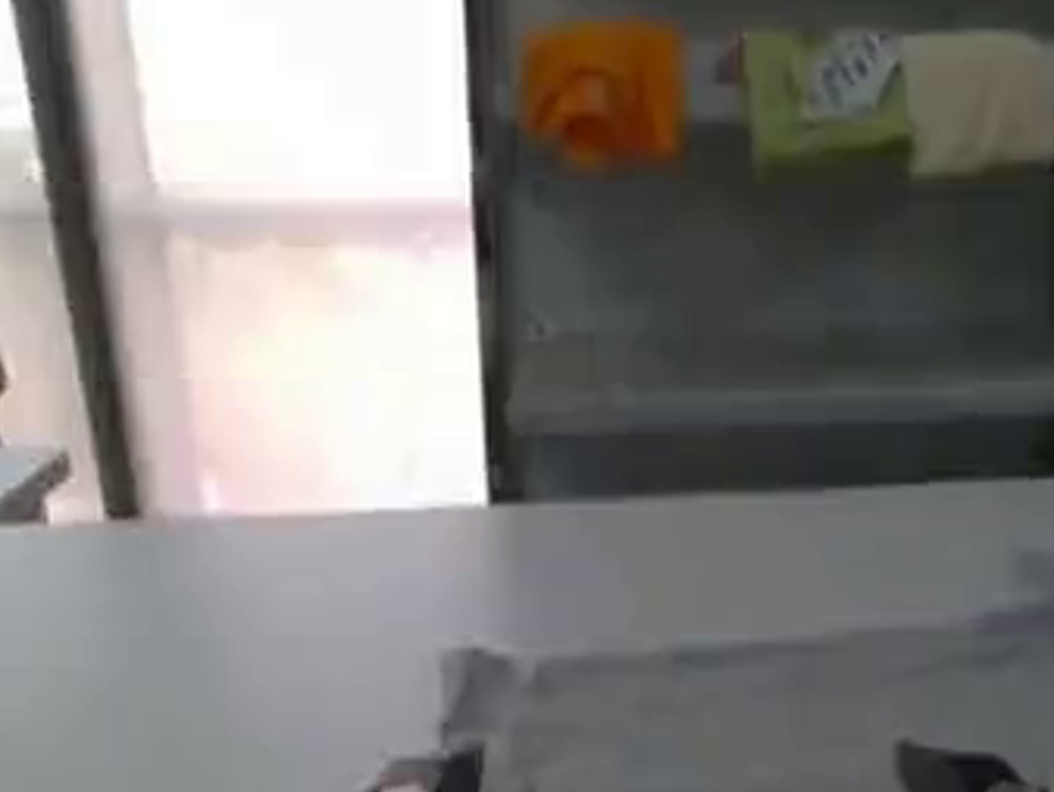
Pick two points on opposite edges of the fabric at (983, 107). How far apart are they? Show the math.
True size ≈ 15.7 cm
Endpoints: (983, 32), (983, 170)
Apparent size = 170 - 32 = 138 px
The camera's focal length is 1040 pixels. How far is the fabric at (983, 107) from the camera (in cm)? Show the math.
Depth = focal length · true size / apparent size = 1040 · 15.7 / 138 = 118.3 cm
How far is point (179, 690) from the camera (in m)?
0.500
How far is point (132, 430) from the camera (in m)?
1.854
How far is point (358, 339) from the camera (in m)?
1.813
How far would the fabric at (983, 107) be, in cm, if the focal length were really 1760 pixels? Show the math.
Depth = focal length · true size / apparent size = 1760 · 15.7 / 138 = 200.2 cm
